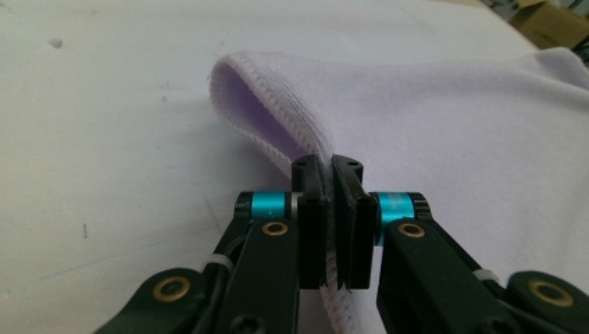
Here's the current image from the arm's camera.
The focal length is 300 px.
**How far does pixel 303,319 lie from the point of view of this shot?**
3.6 inches

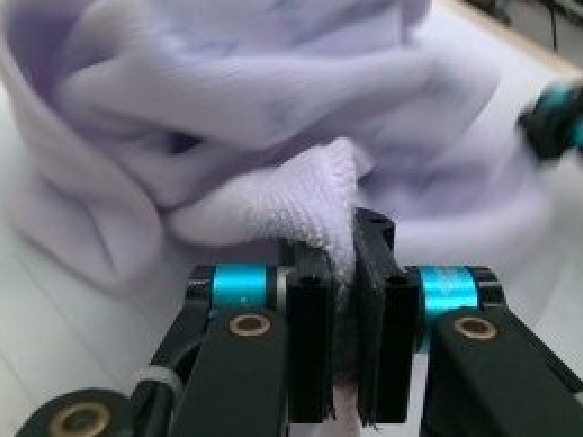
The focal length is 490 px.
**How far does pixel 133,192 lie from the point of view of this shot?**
5.9 inches

